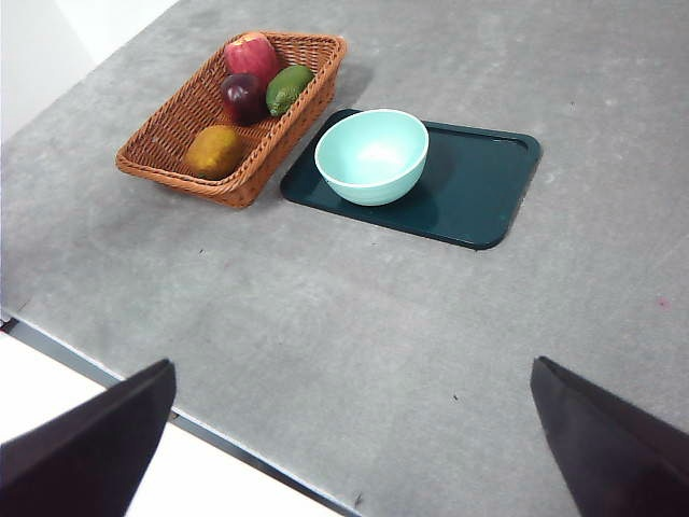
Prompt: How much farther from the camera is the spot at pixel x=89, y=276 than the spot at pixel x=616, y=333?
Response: 6.4 in

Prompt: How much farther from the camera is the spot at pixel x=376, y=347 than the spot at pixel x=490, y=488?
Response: 3.3 in

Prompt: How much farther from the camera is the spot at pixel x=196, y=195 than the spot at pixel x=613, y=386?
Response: 8.7 in

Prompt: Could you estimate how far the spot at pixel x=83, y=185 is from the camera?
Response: 26.3 in

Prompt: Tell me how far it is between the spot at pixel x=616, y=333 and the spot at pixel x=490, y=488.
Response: 6.4 in

